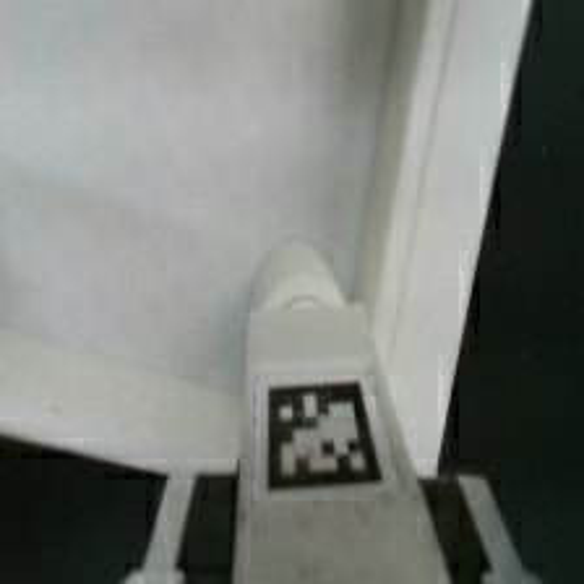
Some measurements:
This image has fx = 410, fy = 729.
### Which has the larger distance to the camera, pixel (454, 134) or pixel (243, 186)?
pixel (243, 186)

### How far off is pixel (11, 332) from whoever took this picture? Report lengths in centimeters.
13.6

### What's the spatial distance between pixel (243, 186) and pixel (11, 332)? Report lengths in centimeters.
8.1

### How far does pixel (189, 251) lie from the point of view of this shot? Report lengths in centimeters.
13.9

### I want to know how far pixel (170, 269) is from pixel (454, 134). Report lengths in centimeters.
9.2

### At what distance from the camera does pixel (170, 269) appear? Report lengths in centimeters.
13.9

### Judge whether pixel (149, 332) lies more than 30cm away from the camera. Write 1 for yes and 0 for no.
0

